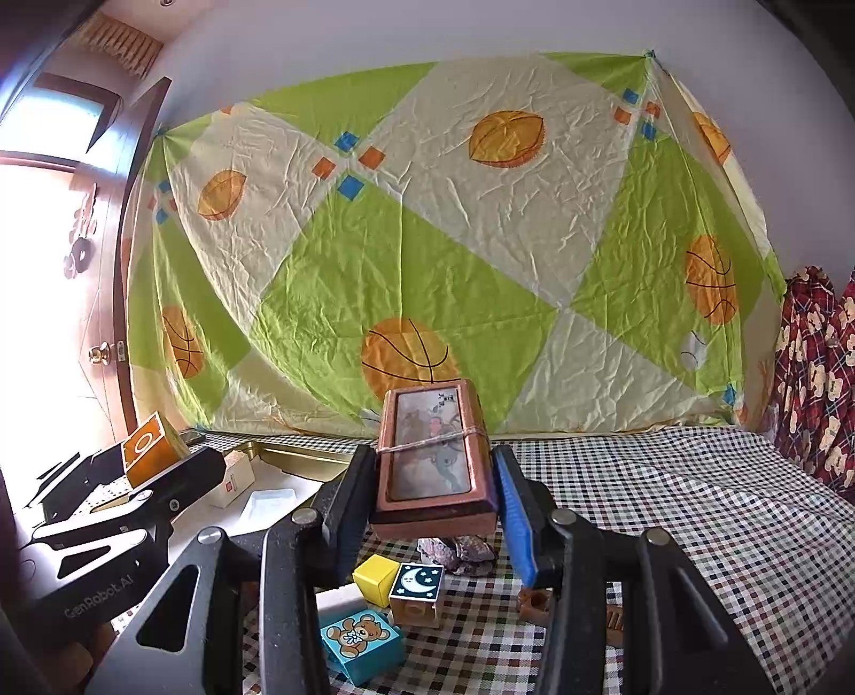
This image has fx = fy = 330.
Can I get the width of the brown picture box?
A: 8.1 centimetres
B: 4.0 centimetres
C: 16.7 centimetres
B
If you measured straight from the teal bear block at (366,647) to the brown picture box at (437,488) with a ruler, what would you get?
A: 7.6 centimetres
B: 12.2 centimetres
B
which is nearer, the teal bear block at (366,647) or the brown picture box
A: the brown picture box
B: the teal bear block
A
